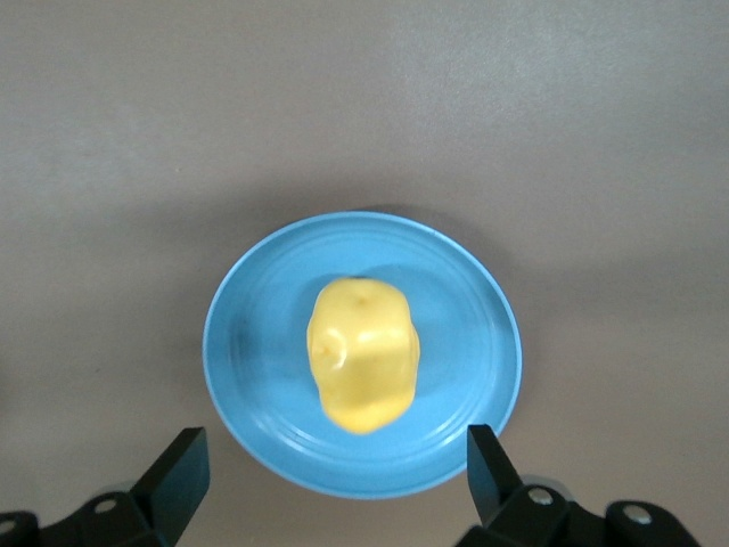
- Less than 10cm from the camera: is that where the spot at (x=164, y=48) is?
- no
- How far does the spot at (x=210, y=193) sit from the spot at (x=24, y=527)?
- about 216mm
